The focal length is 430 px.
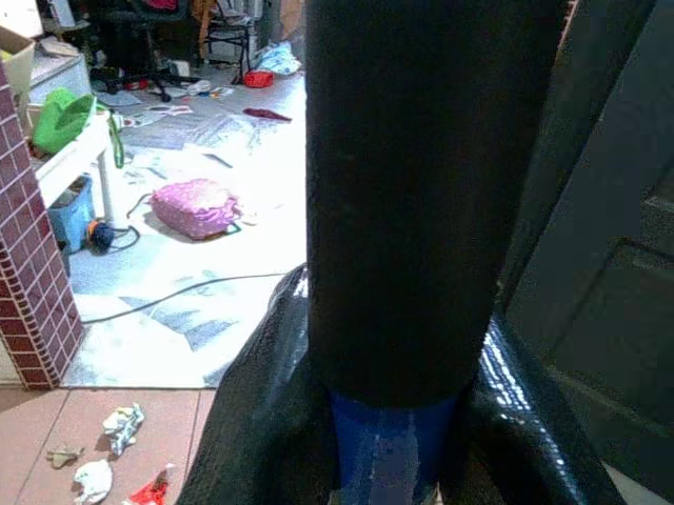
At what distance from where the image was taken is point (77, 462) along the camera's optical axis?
2.740 feet

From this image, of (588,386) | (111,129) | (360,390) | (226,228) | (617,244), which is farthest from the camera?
(226,228)

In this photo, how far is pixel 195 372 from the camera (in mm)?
1032

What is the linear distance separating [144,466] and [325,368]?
0.965m

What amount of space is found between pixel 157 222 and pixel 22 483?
0.903m

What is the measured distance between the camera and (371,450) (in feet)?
0.207

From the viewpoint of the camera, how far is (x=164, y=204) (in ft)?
4.754

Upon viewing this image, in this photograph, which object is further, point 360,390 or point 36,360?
point 36,360

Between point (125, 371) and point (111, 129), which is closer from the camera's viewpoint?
point (125, 371)

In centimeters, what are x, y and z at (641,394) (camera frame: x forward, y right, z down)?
(85.9, 61.3, 29.5)

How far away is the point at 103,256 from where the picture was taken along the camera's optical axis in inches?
52.93

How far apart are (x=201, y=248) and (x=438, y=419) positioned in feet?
4.758

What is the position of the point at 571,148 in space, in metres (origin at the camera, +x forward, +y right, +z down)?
(0.734, 0.404, -0.169)

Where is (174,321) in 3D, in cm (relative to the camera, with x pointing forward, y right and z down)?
(116.0, -43.8, 20.1)

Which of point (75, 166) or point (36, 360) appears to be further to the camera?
point (75, 166)

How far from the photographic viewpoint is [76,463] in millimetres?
833

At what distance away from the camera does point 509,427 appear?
56 millimetres

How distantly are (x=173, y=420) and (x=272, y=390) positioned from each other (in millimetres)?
1002

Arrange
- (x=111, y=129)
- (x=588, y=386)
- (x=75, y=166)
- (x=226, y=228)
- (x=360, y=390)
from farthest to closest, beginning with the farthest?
(x=226, y=228) > (x=111, y=129) > (x=75, y=166) > (x=588, y=386) > (x=360, y=390)

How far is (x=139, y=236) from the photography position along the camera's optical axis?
144.8cm

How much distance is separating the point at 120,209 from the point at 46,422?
721 millimetres

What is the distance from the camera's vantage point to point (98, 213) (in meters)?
1.477

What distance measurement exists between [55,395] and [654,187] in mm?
1240
